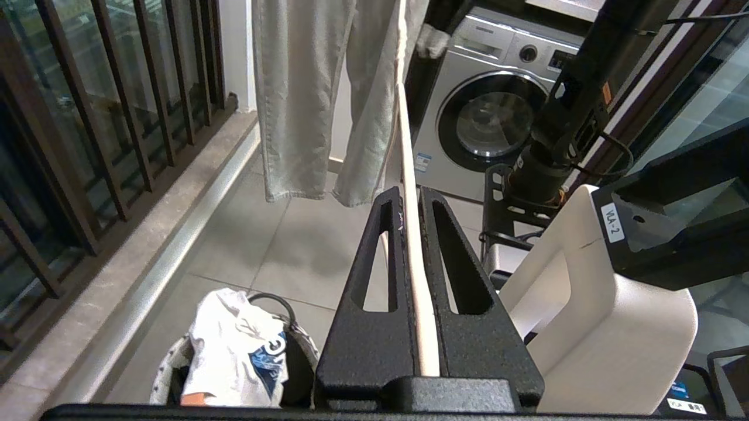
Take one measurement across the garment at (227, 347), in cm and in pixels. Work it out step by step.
Real span ≈ 20.9 cm
Edge pixels: (192, 344), (285, 353)
Apparent span = √((285 - 192)² + (353 - 344)²) = 93 px
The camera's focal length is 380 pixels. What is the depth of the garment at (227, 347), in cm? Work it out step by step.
Distance = focal length · real span / apparent span = 380 · 20.9 / 93 = 85.4 cm
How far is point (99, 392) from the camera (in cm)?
101.1
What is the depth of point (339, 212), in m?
1.72
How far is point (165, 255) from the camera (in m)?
1.18
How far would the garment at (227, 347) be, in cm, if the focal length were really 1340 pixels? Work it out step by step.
Distance = focal length · real span / apparent span = 1340 · 20.9 / 93 = 301.1 cm
